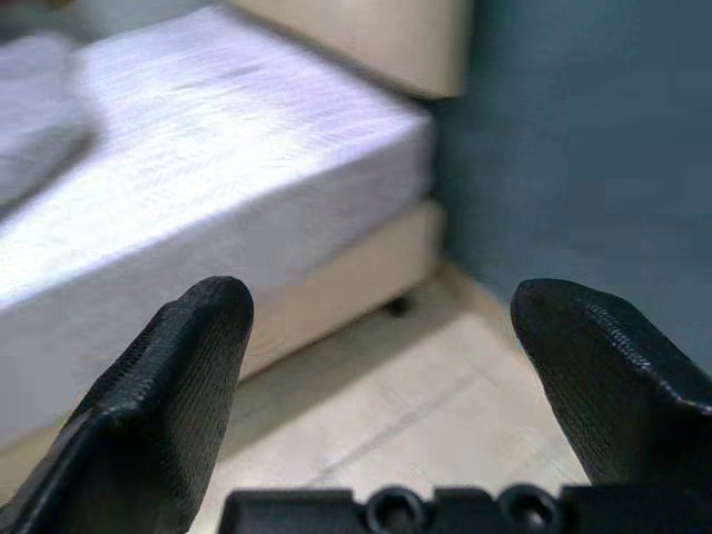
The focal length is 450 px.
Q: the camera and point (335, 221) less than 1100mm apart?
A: yes
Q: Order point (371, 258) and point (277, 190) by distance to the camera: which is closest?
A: point (277, 190)
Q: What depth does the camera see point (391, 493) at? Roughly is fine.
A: 54mm
